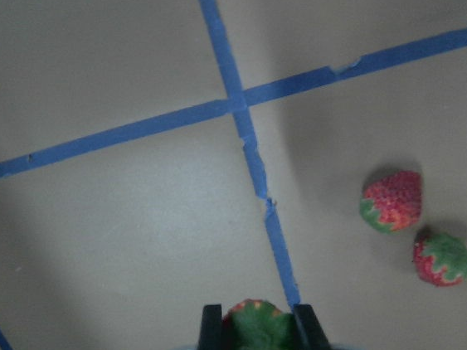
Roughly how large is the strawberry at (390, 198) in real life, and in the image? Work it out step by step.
True size ~ 3.2 cm
Endpoints: (390, 176), (390, 232)
Size in the image = 232 - 176 = 56 px
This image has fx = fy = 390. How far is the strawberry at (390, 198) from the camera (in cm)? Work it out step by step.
Distance = focal length * true size / size in the image = 390 * 3.2 / 56 = 22.3 cm
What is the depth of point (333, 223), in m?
0.245
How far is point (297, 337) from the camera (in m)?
0.145
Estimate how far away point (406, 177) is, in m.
0.217
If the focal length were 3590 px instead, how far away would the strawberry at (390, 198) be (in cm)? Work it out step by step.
Distance = focal length * true size / size in the image = 3590 * 3.2 / 56 = 205.1 cm
